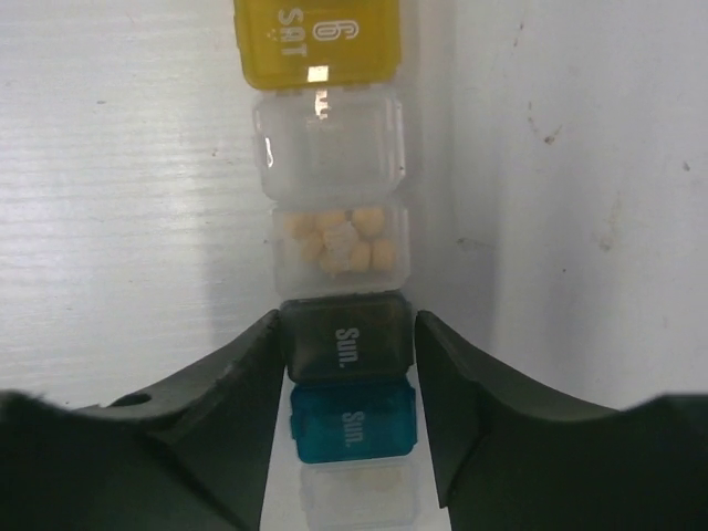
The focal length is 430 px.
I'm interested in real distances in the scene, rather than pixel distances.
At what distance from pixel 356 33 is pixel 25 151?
0.367 feet

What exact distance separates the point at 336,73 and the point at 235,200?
0.177ft

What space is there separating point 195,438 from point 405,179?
10.2 cm

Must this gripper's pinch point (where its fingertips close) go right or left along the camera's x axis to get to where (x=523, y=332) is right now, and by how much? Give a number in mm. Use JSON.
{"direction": "right", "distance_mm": 62}

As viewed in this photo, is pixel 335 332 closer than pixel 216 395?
No

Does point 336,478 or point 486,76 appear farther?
point 336,478

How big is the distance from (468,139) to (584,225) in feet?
0.164

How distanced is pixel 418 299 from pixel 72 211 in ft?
0.394

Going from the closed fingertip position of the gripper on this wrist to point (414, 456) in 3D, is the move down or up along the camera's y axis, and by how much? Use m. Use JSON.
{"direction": "down", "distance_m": 0.056}

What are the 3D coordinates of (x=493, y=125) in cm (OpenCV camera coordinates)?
(4.4, -4.6, 13.7)

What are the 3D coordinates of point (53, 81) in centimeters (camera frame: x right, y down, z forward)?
(-9.3, -5.8, 13.2)

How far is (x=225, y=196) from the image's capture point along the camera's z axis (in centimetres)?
14.1

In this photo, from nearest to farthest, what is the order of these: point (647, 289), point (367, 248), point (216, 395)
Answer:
point (216, 395)
point (367, 248)
point (647, 289)

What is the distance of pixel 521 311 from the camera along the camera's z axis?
15.3 cm

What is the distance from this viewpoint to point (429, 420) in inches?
4.71

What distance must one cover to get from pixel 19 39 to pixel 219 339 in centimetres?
11.1

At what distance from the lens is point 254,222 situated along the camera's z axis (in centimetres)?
14.3

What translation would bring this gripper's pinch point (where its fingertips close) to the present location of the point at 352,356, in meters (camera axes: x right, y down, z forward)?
(0.000, 0.009, -0.018)

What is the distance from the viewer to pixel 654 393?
0.162m

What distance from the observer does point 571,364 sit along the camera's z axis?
158 mm

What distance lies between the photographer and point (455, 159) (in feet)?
0.458

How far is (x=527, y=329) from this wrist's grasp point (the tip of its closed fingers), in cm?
6.3

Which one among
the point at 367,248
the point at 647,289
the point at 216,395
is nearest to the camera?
the point at 216,395

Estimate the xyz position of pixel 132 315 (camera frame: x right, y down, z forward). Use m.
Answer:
(-0.079, 0.017, 0.151)

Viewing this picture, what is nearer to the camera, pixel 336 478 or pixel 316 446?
pixel 316 446

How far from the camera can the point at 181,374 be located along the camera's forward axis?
0.299 feet

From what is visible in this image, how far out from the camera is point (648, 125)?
138mm
